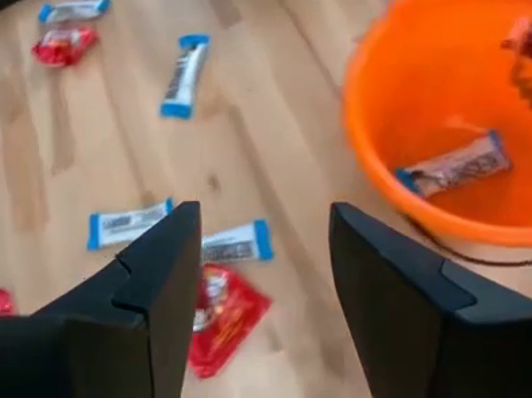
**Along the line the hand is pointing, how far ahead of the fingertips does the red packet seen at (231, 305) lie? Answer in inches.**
7.5 in in the pointing direction.

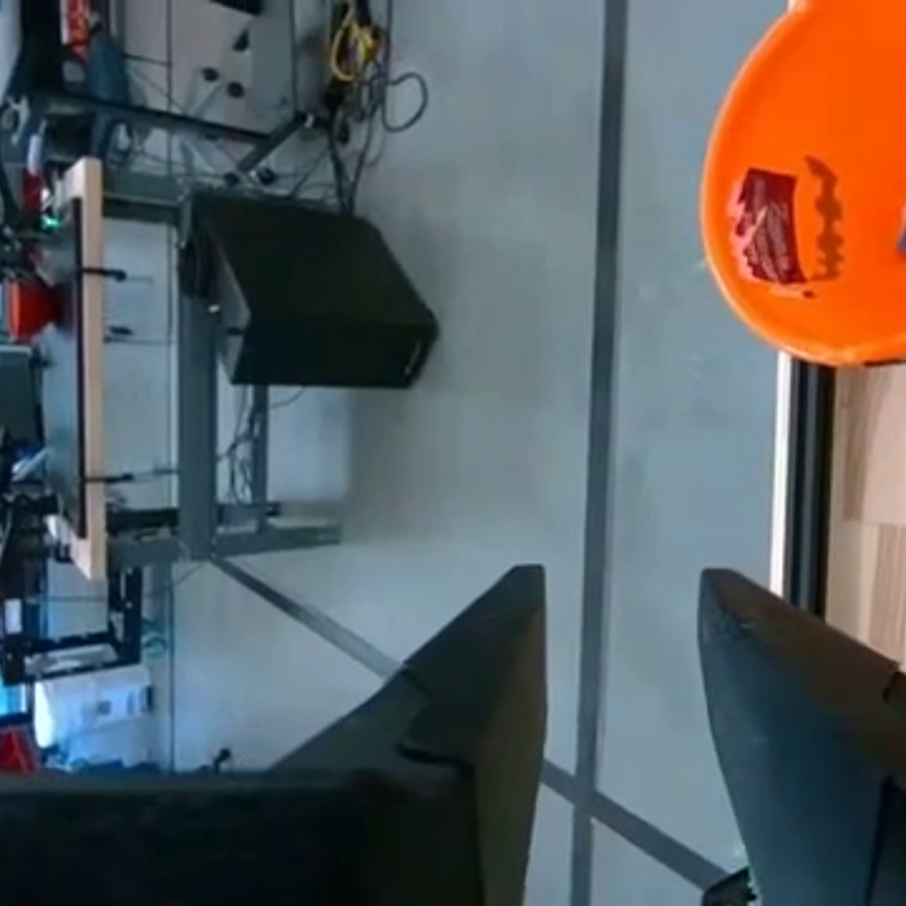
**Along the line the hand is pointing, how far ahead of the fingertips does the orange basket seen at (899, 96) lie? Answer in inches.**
13.4 in in the pointing direction.

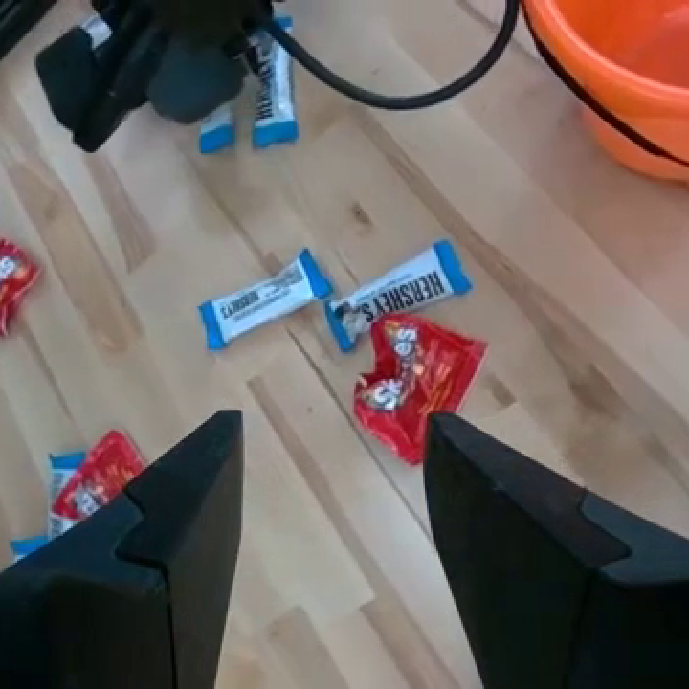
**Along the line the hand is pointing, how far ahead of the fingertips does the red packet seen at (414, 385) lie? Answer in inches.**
9.0 in in the pointing direction.

